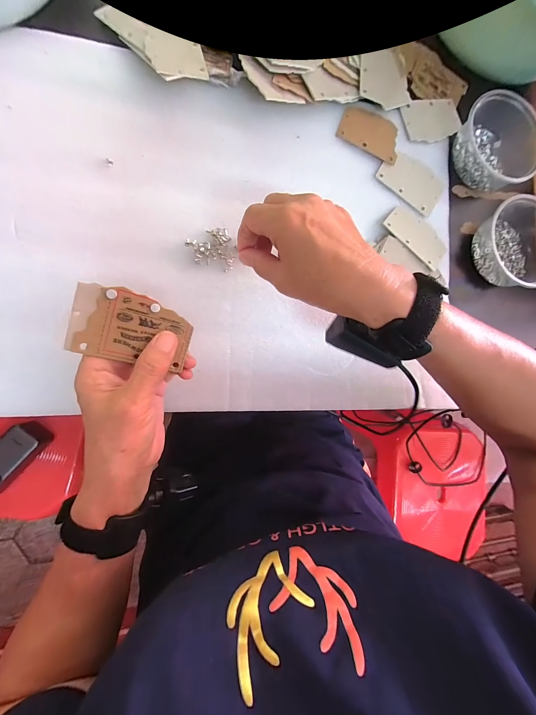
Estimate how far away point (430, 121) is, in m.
0.342
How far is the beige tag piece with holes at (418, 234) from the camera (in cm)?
32.7
